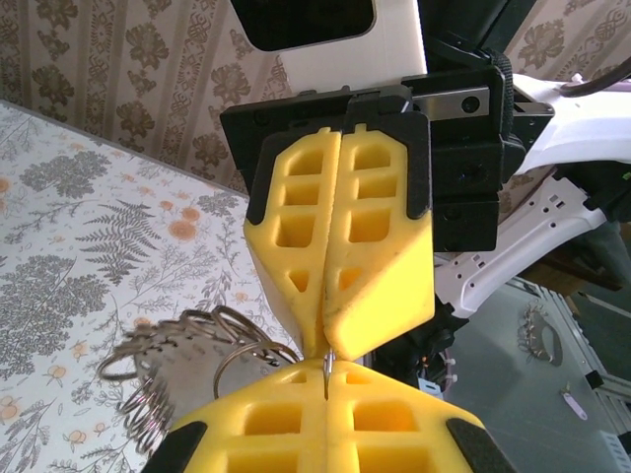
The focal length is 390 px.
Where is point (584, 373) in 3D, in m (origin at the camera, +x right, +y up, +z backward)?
(0.539, -0.278, -0.772)

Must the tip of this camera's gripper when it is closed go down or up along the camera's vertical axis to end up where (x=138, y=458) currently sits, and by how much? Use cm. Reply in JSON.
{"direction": "down", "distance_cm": 17.4}

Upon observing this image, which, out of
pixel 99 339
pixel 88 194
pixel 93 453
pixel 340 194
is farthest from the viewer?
pixel 88 194

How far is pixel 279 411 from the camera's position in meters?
0.071

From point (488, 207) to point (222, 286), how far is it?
1.490ft

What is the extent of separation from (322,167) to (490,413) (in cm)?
62.1

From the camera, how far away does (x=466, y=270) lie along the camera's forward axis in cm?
46.4

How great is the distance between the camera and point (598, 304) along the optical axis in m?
2.829

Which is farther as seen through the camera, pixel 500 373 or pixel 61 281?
pixel 500 373

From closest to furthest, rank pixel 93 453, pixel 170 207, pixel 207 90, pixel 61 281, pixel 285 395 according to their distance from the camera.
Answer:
1. pixel 285 395
2. pixel 93 453
3. pixel 61 281
4. pixel 170 207
5. pixel 207 90

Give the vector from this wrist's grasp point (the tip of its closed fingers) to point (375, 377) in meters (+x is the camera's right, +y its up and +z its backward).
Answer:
(0.010, 0.005, 0.014)

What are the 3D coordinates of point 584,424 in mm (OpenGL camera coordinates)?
(464, -327, -664)

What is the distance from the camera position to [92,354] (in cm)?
40.5

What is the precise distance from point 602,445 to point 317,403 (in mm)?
817

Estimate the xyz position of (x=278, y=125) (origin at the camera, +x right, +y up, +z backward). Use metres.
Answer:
(-0.015, 0.041, -0.141)

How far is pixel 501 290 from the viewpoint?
867 millimetres

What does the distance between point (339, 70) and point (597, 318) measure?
127.24 inches

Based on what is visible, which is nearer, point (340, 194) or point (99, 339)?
point (340, 194)

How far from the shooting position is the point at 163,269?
51.9cm

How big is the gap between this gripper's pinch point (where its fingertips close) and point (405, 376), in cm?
50.1

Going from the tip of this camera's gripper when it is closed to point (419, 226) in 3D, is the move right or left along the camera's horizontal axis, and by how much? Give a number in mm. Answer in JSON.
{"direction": "right", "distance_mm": 22}

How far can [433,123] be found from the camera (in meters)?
0.140

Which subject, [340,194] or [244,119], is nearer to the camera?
[340,194]

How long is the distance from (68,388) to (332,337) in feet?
1.316

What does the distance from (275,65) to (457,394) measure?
59.8 cm

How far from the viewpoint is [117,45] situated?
24.31 inches

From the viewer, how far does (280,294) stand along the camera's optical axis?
92 mm
